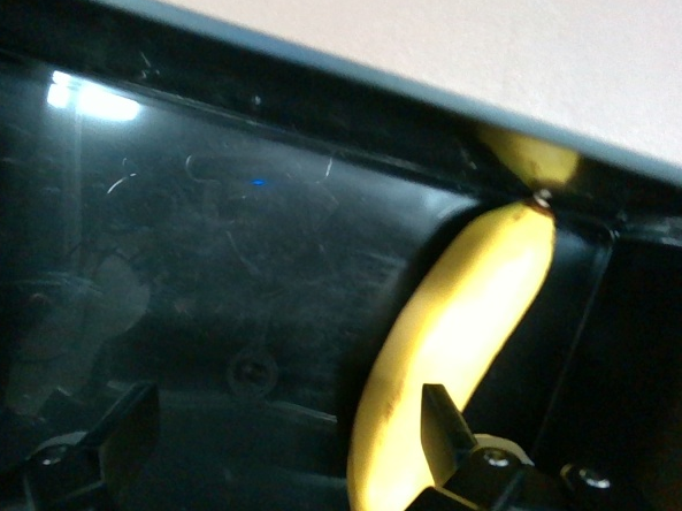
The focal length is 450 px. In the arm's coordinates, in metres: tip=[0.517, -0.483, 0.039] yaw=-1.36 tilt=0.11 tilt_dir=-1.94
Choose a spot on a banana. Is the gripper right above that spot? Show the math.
Banana: pixel (464, 305)
Spot straight below the gripper: (286, 359)
Offset right in the picture ≈ 0.069 m
Offset up in the picture ≈ 0.033 m
Picture right, in the arm's axes = (cos(yaw), sin(yaw)) = (cos(-1.36), sin(-1.36)) = (0.209, -0.978)
Picture up, in the arm's axes = (-sin(yaw), cos(yaw)) = (0.978, 0.209)
Move = offset right × picture right + offset up × picture up = 0.069 × (0.209, -0.978) + 0.033 × (0.978, 0.209) = (0.047, -0.061) m
New position = tip + move = (0.517, -0.483) + (0.047, -0.061) = (0.564, -0.544) m
Length of the move = √(0.047² + (-0.061)²) = 0.077 m
Lined up (within 0.02 m)? 0.077 ≥ 0.02, so no
